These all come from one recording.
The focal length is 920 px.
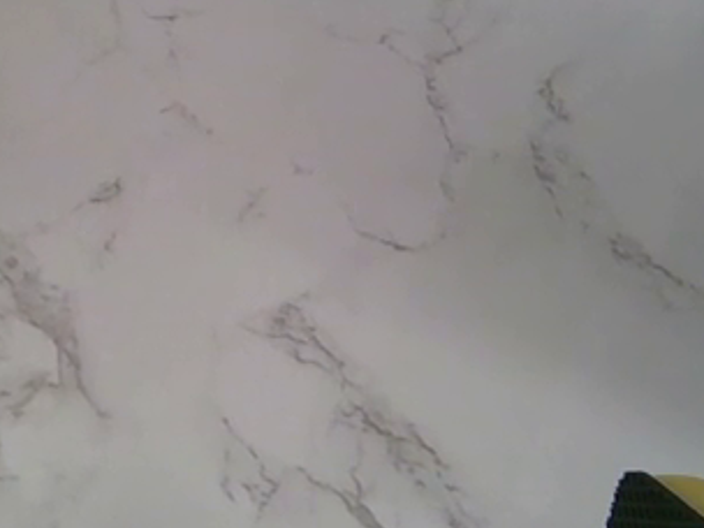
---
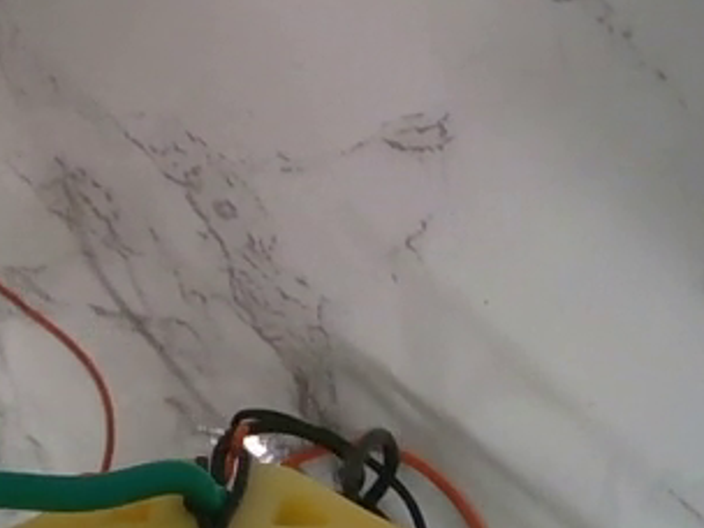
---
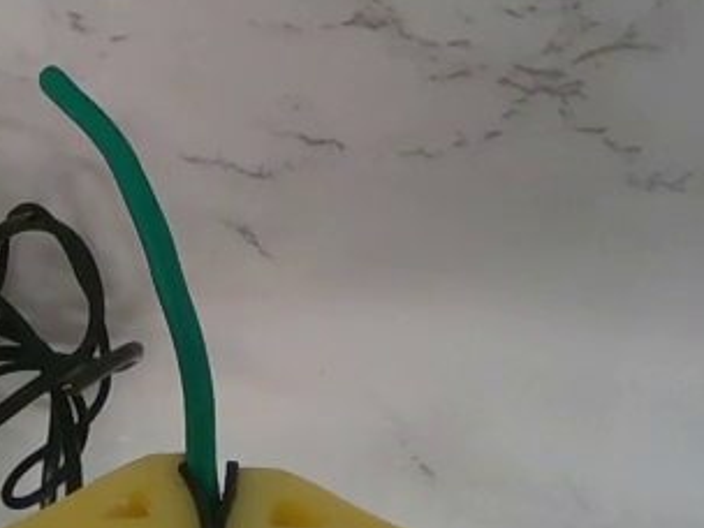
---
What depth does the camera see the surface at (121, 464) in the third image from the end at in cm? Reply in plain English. The camera is 28.2 cm from the surface at (121, 464) in the third image from the end.
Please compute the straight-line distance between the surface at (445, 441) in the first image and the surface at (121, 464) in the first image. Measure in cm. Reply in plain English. 10.0 cm or so.
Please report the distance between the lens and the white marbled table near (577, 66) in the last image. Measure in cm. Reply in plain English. Somewhere near 16.7 cm.
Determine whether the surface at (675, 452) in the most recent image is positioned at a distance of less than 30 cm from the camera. yes
